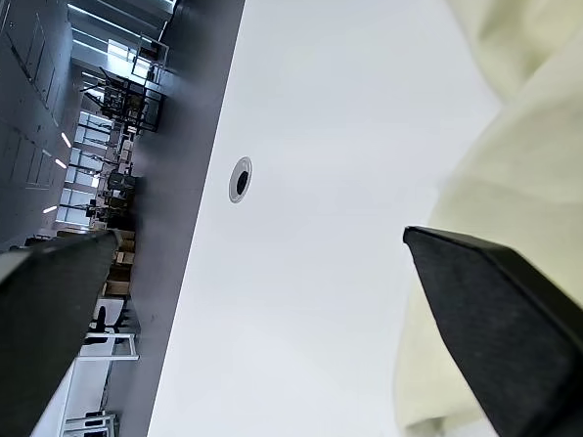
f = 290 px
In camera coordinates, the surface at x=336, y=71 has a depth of 28.8 cm.
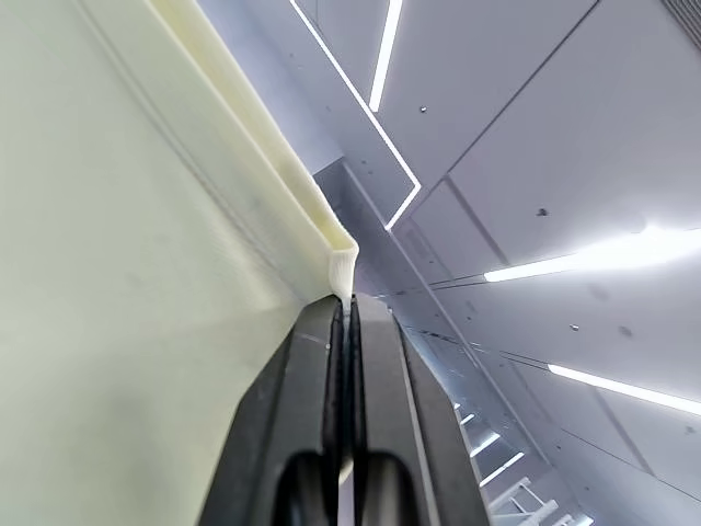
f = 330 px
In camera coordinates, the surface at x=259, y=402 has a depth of 6.2 cm.
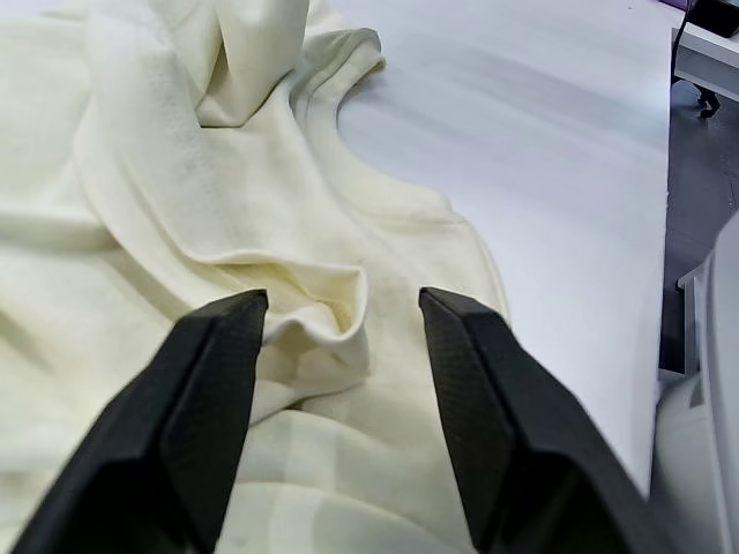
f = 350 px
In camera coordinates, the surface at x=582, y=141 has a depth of 22.8 cm.
